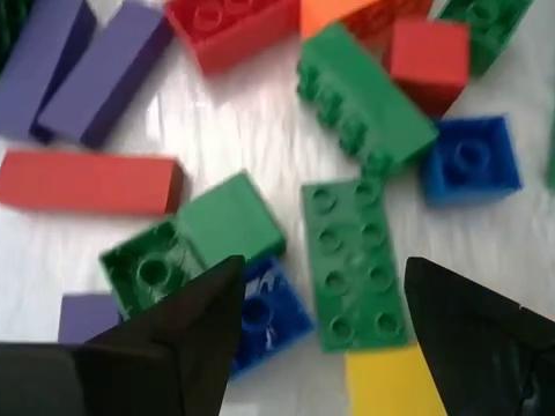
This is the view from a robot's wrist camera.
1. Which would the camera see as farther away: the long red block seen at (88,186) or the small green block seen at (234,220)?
Between the long red block seen at (88,186) and the small green block seen at (234,220), the object deeper in the scene is the long red block.
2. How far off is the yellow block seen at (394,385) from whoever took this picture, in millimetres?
The estimated depth of the yellow block seen at (394,385) from the camera is 133 millimetres.
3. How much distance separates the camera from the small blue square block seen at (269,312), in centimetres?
Relative to the camera, the small blue square block seen at (269,312) sits at a depth of 13.4 centimetres.
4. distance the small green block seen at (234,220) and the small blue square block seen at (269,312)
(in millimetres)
The distance from the small green block seen at (234,220) to the small blue square block seen at (269,312) is 36 millimetres.
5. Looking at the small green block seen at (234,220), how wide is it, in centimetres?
The small green block seen at (234,220) has a width of 3.0 centimetres.
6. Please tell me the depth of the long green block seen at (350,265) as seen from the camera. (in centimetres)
Looking through the camera, the long green block seen at (350,265) is about 14.3 centimetres away.
